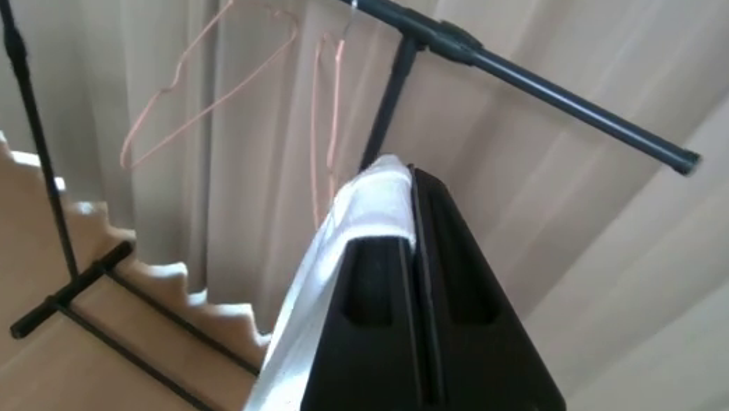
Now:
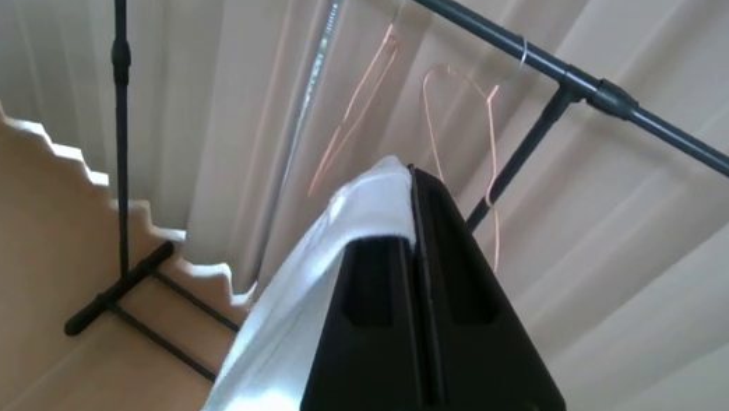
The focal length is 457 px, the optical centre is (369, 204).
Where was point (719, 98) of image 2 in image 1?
[617, 45]
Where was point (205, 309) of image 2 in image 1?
[161, 310]
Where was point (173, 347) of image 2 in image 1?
[123, 347]
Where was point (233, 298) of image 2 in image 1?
[190, 297]
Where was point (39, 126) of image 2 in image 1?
[1, 134]
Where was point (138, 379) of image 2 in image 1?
[85, 381]
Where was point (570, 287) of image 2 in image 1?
[505, 270]
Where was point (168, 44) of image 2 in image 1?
[86, 35]
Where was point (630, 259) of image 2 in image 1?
[558, 236]
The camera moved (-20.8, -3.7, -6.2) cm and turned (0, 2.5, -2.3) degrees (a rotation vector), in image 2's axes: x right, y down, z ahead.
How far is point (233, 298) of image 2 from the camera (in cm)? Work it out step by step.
In image 1: (190, 297)
Lens distortion: small
Corrected for the turn = (190, 297) rotated by (0, -2.5, 2.3) degrees = (163, 291)
Parallax in x = 163 − 233 = -70 px
Pixels from centre = 163 − 369 = -206 px
Depth = (focal length × move right − pixels from centre × move ahead) ÷ parallax = (457 × (-20.8) − (-206) × (-6.2)) ÷ (-70) = (-9505.6 − 1277.2) ÷ (-70) = -10782.8 ÷ (-70) = 154.0 cm
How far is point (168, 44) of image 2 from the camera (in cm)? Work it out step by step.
In image 1: (86, 35)
Lens distortion: small
Corrected for the turn = (86, 35) rotated by (0, -2.5, 2.3) degrees = (65, 18)
Parallax in x = 65 − 168 = -103 px
Pixels from centre = 65 − 369 = -304 px
Depth = (focal length × move right − pixels from centre × move ahead) ÷ parallax = (457 × (-20.8) − (-304) × (-6.2)) ÷ (-103) = (-9505.6 − 1884.8) ÷ (-103) = -11390.4 ÷ (-103) = 110.6 cm
